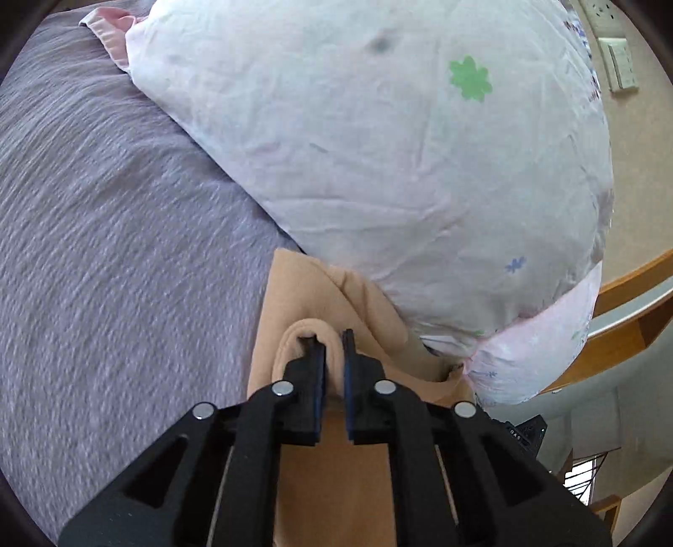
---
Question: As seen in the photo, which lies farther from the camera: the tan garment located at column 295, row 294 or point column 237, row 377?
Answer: tan garment located at column 295, row 294

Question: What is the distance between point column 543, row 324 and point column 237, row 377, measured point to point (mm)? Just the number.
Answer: 482

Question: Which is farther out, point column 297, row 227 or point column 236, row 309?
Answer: point column 297, row 227

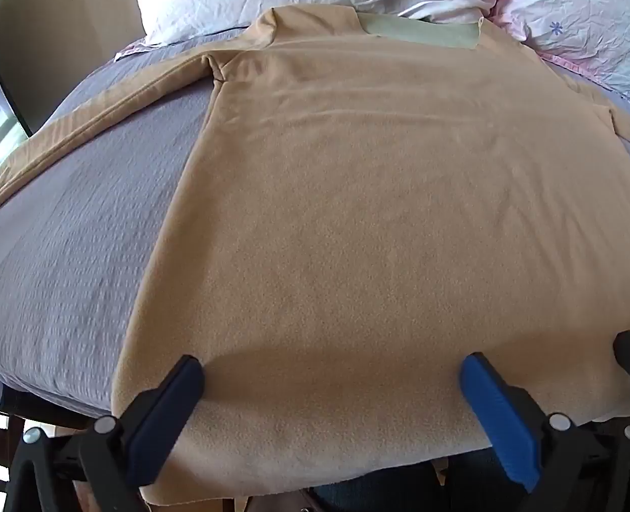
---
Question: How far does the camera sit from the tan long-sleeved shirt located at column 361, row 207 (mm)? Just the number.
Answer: 149

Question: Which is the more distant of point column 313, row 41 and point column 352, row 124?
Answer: point column 313, row 41

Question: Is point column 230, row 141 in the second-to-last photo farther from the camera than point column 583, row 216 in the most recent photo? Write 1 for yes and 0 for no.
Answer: 0

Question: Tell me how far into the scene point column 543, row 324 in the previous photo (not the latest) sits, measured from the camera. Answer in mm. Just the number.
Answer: 346

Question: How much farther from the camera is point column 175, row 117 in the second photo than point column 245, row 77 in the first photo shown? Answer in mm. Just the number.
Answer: 119

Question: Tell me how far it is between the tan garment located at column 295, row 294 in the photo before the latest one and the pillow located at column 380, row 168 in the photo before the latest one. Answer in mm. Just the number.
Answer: 78

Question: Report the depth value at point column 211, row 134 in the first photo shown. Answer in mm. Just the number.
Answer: 118

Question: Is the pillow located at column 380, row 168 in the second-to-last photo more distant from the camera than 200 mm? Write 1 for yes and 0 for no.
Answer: 0

